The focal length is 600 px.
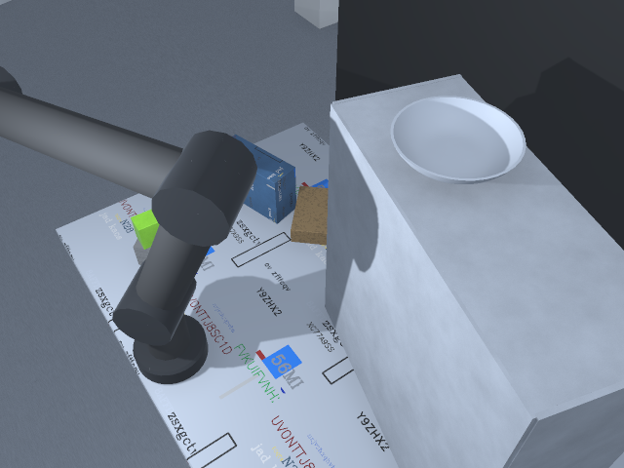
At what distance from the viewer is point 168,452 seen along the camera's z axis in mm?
1597

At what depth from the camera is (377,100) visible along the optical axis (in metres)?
0.72

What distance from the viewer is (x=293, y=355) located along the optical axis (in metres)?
0.96

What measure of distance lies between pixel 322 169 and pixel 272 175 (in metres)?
0.20

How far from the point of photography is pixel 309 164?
127.2cm

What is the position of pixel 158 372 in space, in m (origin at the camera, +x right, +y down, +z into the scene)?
(-0.230, 0.208, 0.906)

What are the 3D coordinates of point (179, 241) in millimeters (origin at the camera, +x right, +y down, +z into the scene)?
(-150, 8, 685)

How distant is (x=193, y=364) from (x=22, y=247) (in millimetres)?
1425

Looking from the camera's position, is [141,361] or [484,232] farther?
[141,361]

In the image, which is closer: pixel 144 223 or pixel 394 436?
pixel 394 436

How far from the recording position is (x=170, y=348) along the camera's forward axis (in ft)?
2.94

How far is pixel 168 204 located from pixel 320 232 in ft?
1.66

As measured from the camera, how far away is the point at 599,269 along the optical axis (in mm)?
550

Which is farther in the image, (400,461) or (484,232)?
(400,461)

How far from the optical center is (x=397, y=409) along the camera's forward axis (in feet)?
2.56

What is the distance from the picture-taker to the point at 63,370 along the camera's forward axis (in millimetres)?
1761

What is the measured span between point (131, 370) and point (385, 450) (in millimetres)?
1104
